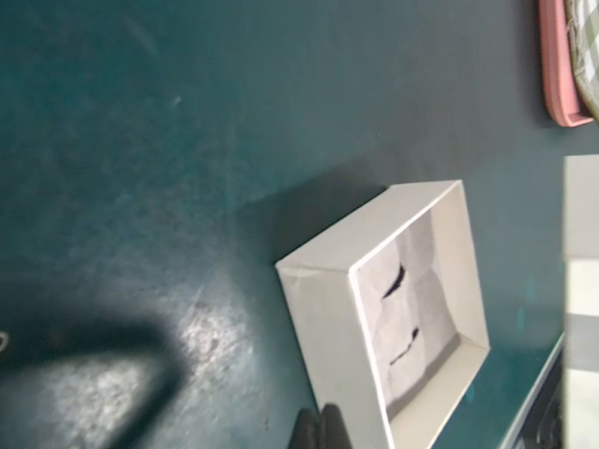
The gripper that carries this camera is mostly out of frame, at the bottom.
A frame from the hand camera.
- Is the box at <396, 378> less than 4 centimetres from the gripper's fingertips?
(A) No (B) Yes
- A
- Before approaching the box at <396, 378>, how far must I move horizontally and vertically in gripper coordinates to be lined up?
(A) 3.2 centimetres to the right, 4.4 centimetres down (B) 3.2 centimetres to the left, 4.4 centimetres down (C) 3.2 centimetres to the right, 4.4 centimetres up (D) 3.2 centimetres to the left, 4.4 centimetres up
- A
